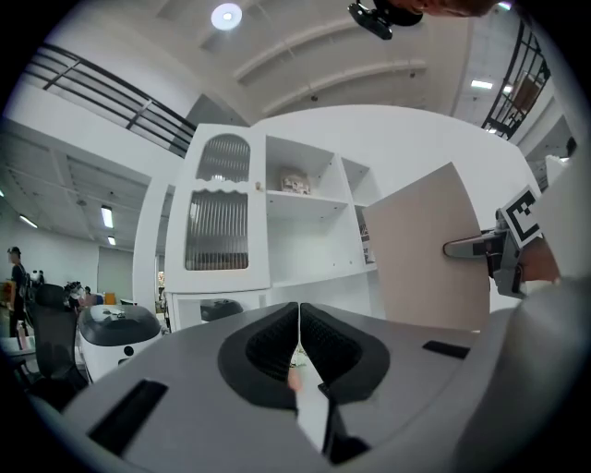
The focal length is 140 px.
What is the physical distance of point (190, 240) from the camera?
1.111 ft

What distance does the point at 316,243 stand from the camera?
2.533ft

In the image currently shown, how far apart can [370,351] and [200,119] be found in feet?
14.92

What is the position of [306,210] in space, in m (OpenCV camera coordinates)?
(0.044, -0.116, 0.649)

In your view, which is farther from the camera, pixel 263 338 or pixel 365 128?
pixel 365 128

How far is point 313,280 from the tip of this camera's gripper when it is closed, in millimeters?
354

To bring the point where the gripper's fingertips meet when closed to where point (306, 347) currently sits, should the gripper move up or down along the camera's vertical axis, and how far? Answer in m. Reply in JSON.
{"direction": "down", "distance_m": 0.039}

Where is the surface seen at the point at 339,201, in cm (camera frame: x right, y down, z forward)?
(19.0, -14.7, 60.0)

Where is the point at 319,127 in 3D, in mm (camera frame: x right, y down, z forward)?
(258, -1208, 1324)

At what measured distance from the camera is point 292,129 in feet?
4.93

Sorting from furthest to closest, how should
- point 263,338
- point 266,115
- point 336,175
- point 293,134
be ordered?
point 266,115, point 293,134, point 336,175, point 263,338

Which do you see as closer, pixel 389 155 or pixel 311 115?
pixel 389 155

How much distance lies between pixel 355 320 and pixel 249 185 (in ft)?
1.54

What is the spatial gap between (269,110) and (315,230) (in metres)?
4.94

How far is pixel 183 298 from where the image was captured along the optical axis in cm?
29.8

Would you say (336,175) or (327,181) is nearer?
(336,175)

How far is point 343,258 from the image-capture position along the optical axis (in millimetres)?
664

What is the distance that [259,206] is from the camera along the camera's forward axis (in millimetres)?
436

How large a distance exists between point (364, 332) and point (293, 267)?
2.094 feet

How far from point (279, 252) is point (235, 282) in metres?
0.34

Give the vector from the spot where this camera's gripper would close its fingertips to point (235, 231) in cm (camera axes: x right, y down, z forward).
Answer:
(-18.8, -6.3, 28.3)

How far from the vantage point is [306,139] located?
132.9 centimetres

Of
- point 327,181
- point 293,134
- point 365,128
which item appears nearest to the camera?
point 327,181

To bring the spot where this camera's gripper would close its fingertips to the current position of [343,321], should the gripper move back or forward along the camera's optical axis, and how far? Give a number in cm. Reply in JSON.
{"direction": "back", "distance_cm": 3.7}

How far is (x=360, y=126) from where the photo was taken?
108.4 centimetres

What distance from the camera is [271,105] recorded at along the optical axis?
3476mm

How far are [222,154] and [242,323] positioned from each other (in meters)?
0.56
